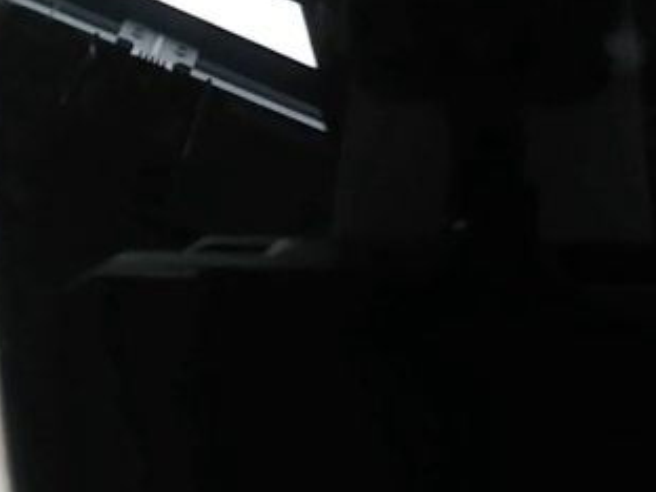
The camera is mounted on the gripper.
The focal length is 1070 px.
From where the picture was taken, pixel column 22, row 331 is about 146mm away.
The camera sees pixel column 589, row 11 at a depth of 142mm.
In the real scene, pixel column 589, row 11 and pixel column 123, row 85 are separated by 65mm, point to point.
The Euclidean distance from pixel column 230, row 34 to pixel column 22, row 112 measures 32mm.
